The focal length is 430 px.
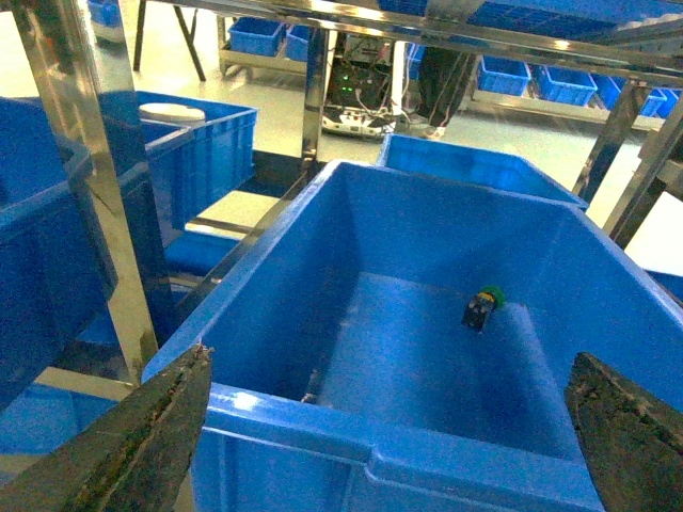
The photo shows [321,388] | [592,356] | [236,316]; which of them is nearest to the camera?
[592,356]

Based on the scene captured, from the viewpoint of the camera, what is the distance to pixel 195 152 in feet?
2.398

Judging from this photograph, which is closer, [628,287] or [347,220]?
[628,287]

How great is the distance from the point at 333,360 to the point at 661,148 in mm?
824

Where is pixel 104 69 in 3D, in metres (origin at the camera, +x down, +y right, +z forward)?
(-0.113, -0.142, 0.247)

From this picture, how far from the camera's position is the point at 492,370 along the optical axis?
519 millimetres

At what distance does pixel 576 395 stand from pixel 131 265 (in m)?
0.316

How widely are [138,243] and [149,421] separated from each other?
0.278m

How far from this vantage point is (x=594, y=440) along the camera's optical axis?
90 millimetres

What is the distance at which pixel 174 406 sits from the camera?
81mm

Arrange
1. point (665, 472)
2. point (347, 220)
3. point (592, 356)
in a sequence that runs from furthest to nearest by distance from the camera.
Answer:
point (347, 220) → point (592, 356) → point (665, 472)

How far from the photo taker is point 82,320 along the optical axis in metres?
0.456

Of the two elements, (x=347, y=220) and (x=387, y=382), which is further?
(x=347, y=220)

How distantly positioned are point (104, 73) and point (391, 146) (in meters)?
0.811

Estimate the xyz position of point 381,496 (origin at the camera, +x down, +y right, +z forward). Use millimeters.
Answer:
(112, 16, 205)

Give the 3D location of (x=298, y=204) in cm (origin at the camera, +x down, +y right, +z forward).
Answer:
(-6.2, -5.2, 44.1)

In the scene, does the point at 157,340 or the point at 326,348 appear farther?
the point at 326,348

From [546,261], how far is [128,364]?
0.547m

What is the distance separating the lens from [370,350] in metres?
0.521

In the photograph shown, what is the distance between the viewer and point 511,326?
0.605m

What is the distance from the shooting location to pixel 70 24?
226 millimetres

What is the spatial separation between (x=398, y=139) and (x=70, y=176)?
2.671ft

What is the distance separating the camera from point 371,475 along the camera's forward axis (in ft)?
0.597
